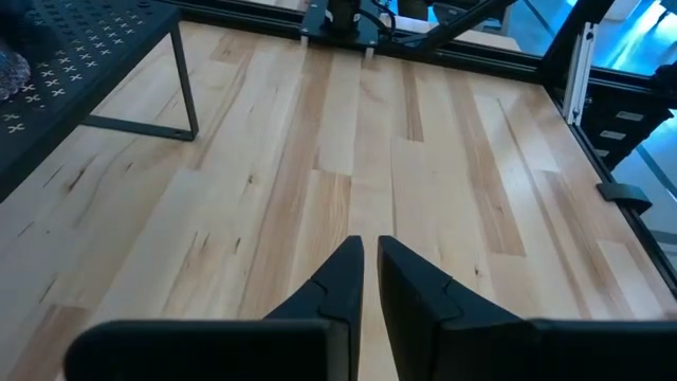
As far as I can tell, point column 47, row 268 is 26.7 centimeters from the camera.
From point column 302, row 92 to point column 287, row 169 it is 15.9 centimeters.
From the viewpoint of this photo, point column 302, row 92 is 48.5 centimeters away.
Point column 449, row 168 has a depth from the camera of 41.9 centimeters.
